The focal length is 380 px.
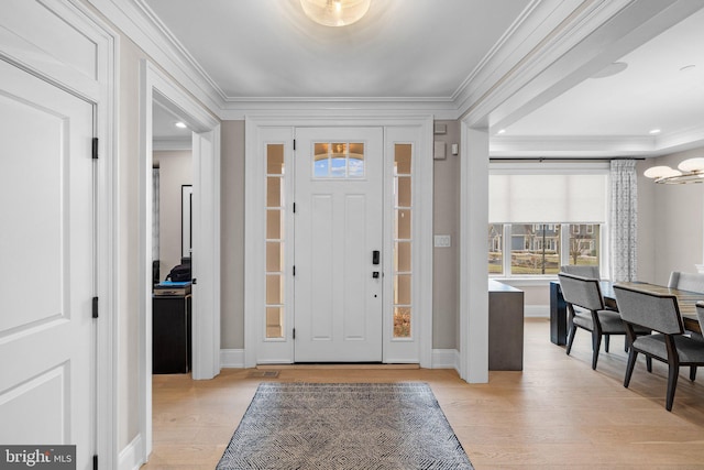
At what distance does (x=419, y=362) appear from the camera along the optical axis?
12.2ft

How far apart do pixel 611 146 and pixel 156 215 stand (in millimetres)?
6265

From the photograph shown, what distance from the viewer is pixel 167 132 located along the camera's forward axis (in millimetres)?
4461

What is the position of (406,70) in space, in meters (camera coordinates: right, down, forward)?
(0.42, -1.28, 2.95)

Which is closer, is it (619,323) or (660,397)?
(660,397)

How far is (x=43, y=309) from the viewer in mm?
1530

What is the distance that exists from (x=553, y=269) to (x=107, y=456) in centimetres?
620

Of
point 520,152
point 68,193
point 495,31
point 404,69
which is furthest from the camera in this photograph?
point 520,152

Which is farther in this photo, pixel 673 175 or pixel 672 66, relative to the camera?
pixel 673 175

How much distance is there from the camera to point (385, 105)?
3.63m

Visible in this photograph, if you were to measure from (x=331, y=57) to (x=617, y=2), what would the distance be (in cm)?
171

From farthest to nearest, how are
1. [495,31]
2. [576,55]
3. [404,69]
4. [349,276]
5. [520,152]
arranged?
[520,152], [349,276], [404,69], [495,31], [576,55]

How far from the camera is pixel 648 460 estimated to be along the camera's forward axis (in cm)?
221

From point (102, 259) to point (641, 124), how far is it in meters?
5.73

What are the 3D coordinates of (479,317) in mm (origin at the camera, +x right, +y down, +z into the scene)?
(1126, 731, 3359)

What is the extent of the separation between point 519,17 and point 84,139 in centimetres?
237

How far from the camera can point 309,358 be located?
373cm

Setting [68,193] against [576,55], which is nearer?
[68,193]

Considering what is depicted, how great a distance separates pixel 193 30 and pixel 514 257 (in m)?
5.46

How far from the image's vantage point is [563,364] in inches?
150

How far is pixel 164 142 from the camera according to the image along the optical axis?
15.4 feet

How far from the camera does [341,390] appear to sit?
124 inches

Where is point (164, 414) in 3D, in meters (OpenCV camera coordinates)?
(-1.36, 1.30, 2.75)
